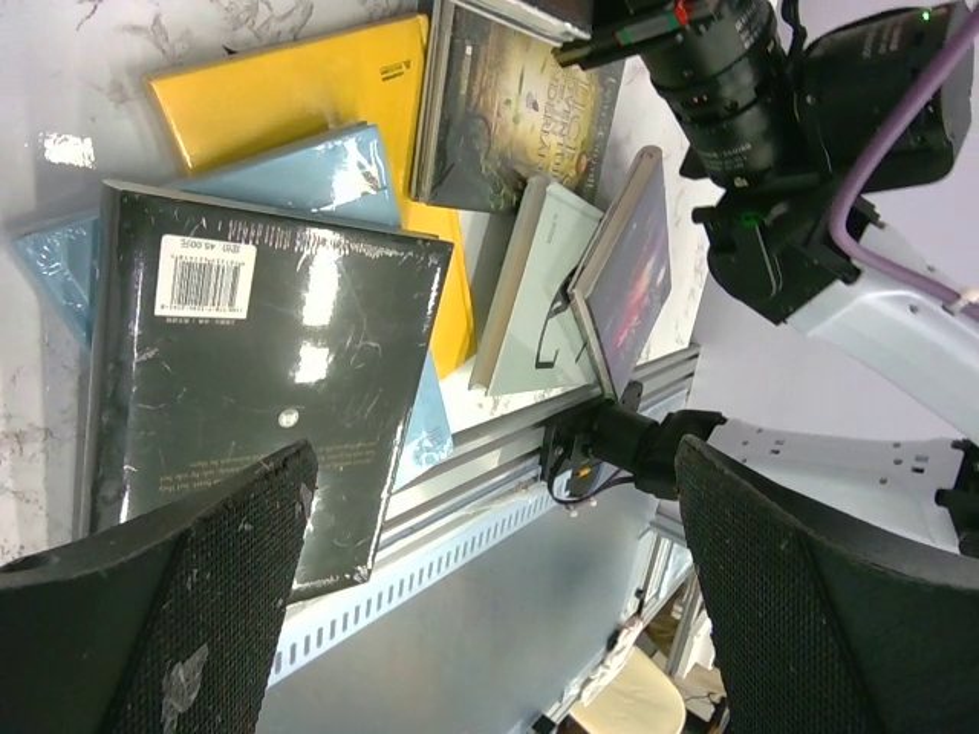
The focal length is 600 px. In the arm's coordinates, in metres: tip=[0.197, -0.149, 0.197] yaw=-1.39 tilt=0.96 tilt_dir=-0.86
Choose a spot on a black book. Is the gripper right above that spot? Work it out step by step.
Black book: pixel (260, 329)
Where the gripper would land: (197, 311)
Offset right in the picture ≈ 0.024 m
Offset up in the picture ≈ -0.014 m
Picture right, in the arm's axes = (cos(yaw), sin(yaw)) = (cos(-1.39), sin(-1.39)) = (0.180, -0.984)
Picture up, in the arm's axes = (-sin(yaw), cos(yaw)) = (0.984, 0.180)
Move = offset right · picture right + offset up · picture up = 0.024 · (0.180, -0.984) + (-0.014) · (0.984, 0.180) = (-0.009, -0.026) m
Goal = tip + move = (0.197, -0.149) + (-0.009, -0.026) = (0.188, -0.175) m
Distance to move = √((-0.009)² + (-0.026)²) = 0.028 m
Lined up (within 0.02 m)? 0.028 ≥ 0.02, so no
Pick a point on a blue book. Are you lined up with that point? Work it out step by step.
Blue book: pixel (331, 175)
Where the gripper would land: (197, 311)
Offset right in the picture ≈ 0.073 m
Offset up in the picture ≈ 0.044 m
Picture right, in the arm's axes = (cos(yaw), sin(yaw)) = (cos(-1.39), sin(-1.39)) = (0.180, -0.984)
Picture up, in the arm's axes = (-sin(yaw), cos(yaw)) = (0.984, 0.180)
Move = offset right · picture right + offset up · picture up = 0.073 · (0.180, -0.984) + 0.044 · (0.984, 0.180) = (0.056, -0.064) m
Goal = tip + move = (0.197, -0.149) + (0.056, -0.064) = (0.253, -0.213) m
Distance to move = √(0.056² + (-0.064)²) = 0.085 m
Lined up (within 0.02 m)? 0.085 ≥ 0.02, so no
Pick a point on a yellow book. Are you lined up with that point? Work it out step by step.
Yellow book: pixel (236, 107)
Where the gripper would land: (197, 311)
Offset right in the picture ≈ 0.045 m
Offset up in the picture ≈ 0.073 m
Picture right, in the arm's axes = (cos(yaw), sin(yaw)) = (cos(-1.39), sin(-1.39)) = (0.180, -0.984)
Picture up, in the arm's axes = (-sin(yaw), cos(yaw)) = (0.984, 0.180)
Move = offset right · picture right + offset up · picture up = 0.045 · (0.180, -0.984) + 0.073 · (0.984, 0.180) = (0.080, -0.031) m
Goal = tip + move = (0.197, -0.149) + (0.080, -0.031) = (0.277, -0.180) m
Distance to move = √(0.080² + (-0.031)²) = 0.086 m
Lined up (within 0.02 m)? 0.086 ≥ 0.02, so no
